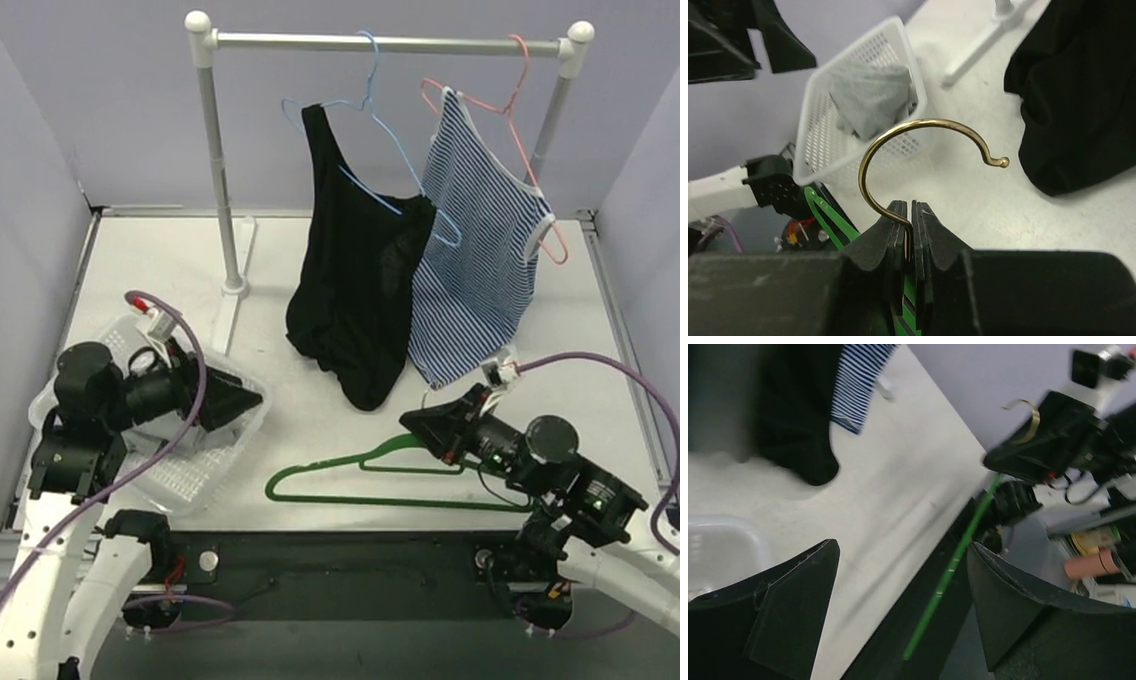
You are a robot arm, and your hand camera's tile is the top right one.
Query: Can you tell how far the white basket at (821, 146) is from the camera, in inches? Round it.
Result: Close to 22 in.
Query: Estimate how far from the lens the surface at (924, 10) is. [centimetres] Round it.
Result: I'd estimate 76 cm.
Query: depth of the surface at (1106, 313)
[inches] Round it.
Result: Estimated at 1 in.
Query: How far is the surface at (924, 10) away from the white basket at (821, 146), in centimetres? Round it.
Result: Estimated: 49 cm.
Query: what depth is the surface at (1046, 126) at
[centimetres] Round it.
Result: 30 cm.
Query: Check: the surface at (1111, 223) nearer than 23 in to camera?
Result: yes
